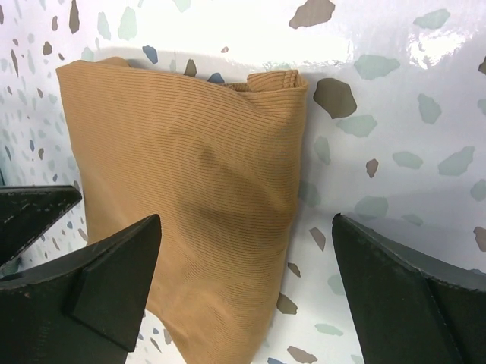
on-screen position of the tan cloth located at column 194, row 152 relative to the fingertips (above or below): above
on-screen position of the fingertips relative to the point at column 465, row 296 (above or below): above
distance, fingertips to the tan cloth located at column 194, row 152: 4cm
